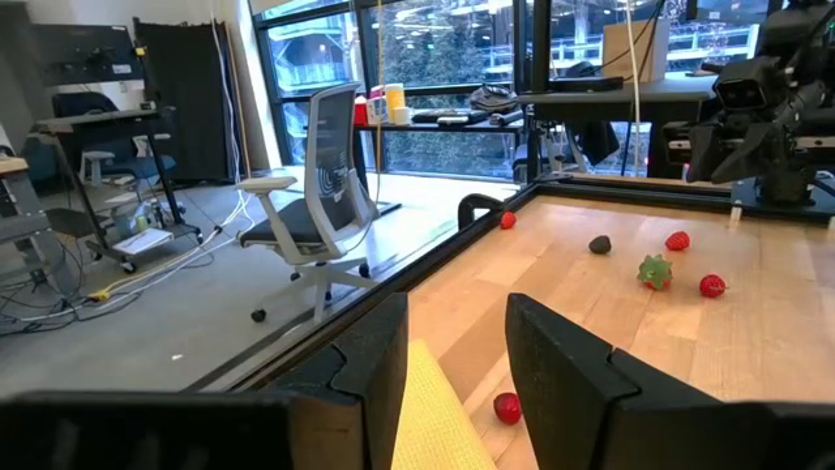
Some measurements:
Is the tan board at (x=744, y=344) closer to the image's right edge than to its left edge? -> yes
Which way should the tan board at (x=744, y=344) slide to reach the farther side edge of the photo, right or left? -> left
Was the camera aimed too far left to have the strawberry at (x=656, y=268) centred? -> yes
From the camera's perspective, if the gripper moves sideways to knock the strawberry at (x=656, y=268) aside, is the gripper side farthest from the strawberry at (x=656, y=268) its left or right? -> left
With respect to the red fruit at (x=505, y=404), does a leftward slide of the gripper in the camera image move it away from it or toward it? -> away from it
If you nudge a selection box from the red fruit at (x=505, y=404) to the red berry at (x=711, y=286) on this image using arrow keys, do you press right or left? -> right
